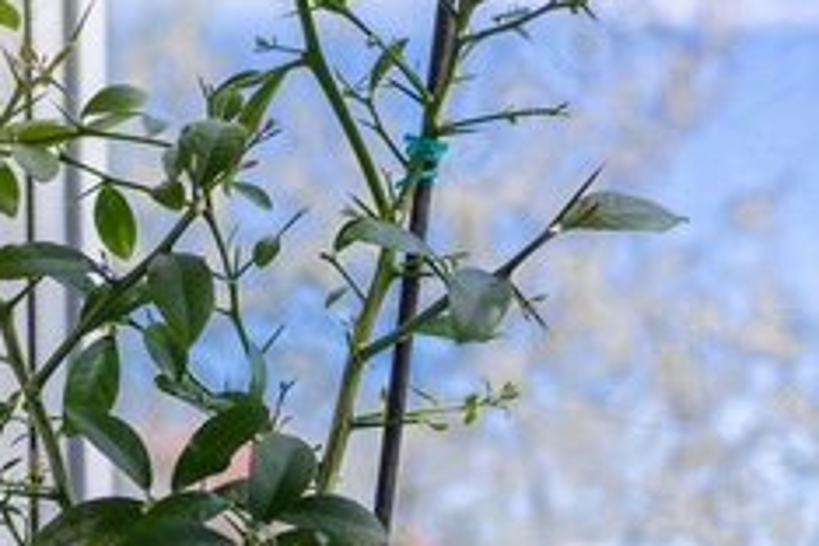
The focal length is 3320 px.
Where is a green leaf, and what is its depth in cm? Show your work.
Location: (617, 215)
Opposite edges: (561, 215), (684, 215)
Apparent size = 684 − 561 = 123 px
Real size ≈ 4.7 cm
Depth = focal length × real size ÷ apparent size = 3320 × 4.7 ÷ 123 = 126.9 cm
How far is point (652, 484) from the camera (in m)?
1.416
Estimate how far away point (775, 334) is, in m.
1.368
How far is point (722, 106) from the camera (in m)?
1.399
